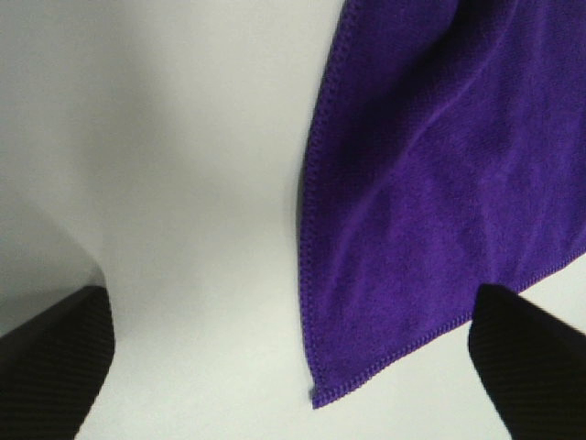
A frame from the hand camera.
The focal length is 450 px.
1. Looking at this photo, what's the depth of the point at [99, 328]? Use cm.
11.3 cm.
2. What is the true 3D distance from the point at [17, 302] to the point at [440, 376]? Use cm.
17.2 cm.
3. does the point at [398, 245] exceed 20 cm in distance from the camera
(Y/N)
N.
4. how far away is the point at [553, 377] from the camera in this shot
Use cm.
8.9 cm.
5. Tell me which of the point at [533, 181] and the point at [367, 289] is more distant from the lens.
The point at [533, 181].
